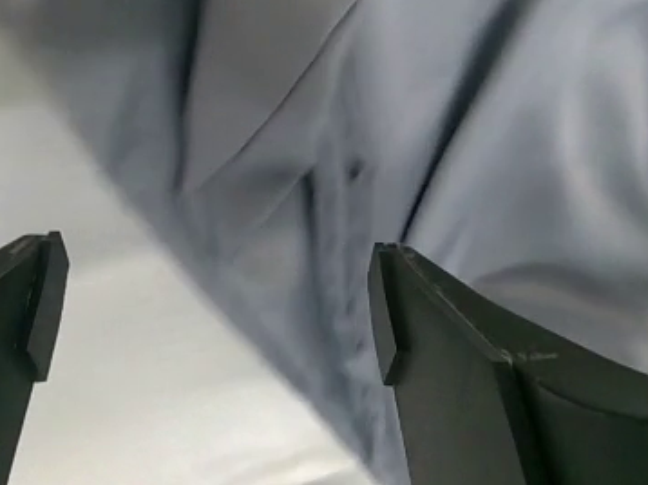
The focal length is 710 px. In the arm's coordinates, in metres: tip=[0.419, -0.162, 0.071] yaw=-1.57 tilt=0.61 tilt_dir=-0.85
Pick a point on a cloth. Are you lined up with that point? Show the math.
Cloth: at (408, 8)
Where the gripper would land if lowered straight down: (126, 154)
Offset right in the picture ≈ 0.087 m
Offset up in the picture ≈ 0.030 m
Picture right, in the arm's axes = (cos(yaw), sin(yaw)) = (cos(-1.57), sin(-1.57)) = (0.001, -1.000)
Picture up, in the arm's axes = (-sin(yaw), cos(yaw)) = (1.000, 0.001)
Move = offset right * picture right + offset up * picture up = 0.087 * (0.001, -1.000) + 0.030 * (1.000, 0.001) = (0.030, -0.087) m
Goal = tip + move = (0.419, -0.162) + (0.030, -0.087) = (0.449, -0.249) m
Length of the move = sqrt(0.030^2 + (-0.087)^2) = 0.092 m
Lined up (within 0.02 m)? 0.092 >= 0.02, so no
